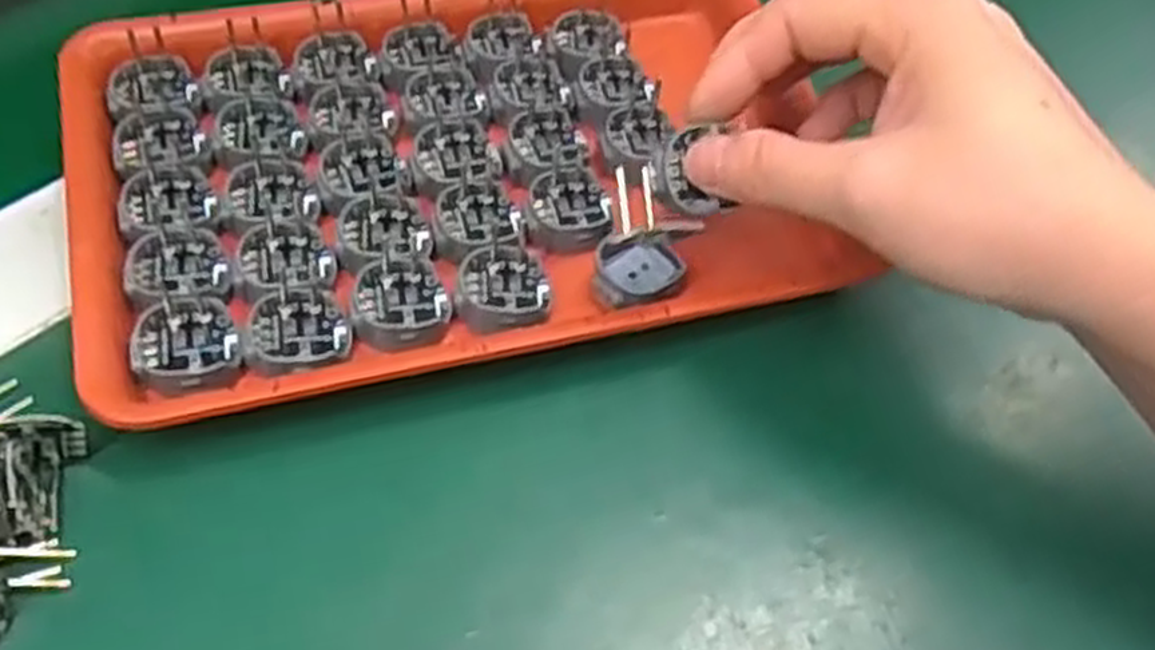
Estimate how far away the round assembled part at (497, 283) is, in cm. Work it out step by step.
Edges: (454, 294), (552, 294)
Actual size ≈ 2.9 cm
Size in the image = 552 − 454 = 98 px
Focal length ≈ 1070 px
Depth = focal length × actual size / size in the image = 1070 × 2.9 / 98 = 31.7 cm
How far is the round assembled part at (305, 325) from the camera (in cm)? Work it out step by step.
Edges: (245, 331), (353, 331)
Actual size ≈ 3.1 cm
Size in the image = 353 − 245 = 108 px
Depth = focal length × actual size / size in the image = 1070 × 3.1 / 108 = 30.7 cm
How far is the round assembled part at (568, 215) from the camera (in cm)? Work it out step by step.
Edges: (524, 210), (611, 210)
Actual size ≈ 2.8 cm
Size in the image = 611 − 524 = 87 px
Depth = focal length × actual size / size in the image = 1070 × 2.8 / 87 = 34.4 cm
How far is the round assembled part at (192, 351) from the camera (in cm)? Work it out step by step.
Edges: (128, 344), (240, 344)
Actual size ≈ 3.1 cm
Size in the image = 240 − 128 = 112 px
Depth = focal length × actual size / size in the image = 1070 × 3.1 / 112 = 29.6 cm
